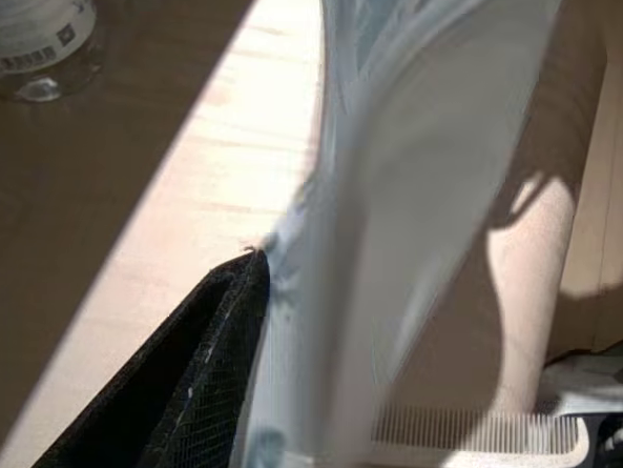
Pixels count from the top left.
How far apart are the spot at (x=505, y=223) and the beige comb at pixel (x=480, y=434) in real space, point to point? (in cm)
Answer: 10.8 centimetres
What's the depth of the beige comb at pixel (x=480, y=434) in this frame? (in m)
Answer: 0.270 metres
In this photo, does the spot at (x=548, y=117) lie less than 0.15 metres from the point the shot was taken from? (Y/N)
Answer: N
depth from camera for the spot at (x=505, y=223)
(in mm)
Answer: 325 millimetres
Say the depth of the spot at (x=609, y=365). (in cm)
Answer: 79.8 centimetres
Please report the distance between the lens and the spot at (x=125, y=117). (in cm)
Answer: 38.4 centimetres
